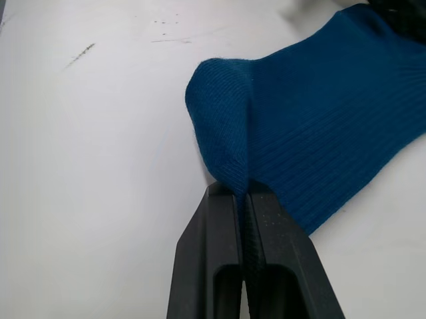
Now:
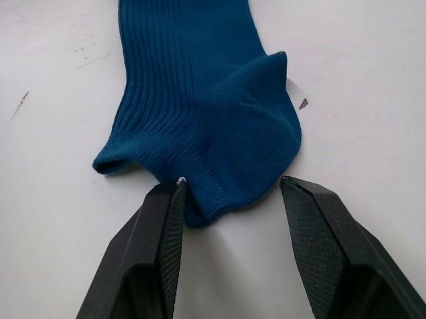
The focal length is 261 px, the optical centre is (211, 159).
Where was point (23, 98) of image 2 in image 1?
[87, 48]
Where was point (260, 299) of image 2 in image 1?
out of view
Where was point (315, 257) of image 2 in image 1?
on the gripper
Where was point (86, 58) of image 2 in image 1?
[164, 34]
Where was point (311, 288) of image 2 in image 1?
on the gripper
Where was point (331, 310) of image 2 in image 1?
on the gripper
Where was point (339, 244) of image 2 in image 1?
on the gripper
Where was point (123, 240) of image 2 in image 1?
on the gripper
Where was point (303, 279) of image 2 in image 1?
on the gripper
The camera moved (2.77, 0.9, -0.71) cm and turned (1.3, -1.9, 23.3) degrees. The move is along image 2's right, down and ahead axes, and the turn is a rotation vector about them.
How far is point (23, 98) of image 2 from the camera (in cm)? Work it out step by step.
Same point in image 1: (87, 48)
Lens distortion: small
Corrected for the turn = (87, 48) rotated by (-1.3, 1.9, -23.3) degrees = (66, 111)
Parallax in x = 66 - 23 = 43 px
Pixels from centre = 66 - 211 = -145 px
Depth = (focal length × move right - pixels from centre × move ahead) / parallax = (261 × 2.77 - (-145) × (-0.71)) / 43 = (722.97 - 102.95) / 43 = 620.02 / 43 = 14.4 cm
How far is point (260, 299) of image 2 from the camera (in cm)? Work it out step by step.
Same point in image 1: out of view, so can't triangulate
Depth by eye ≈ 8.4 cm
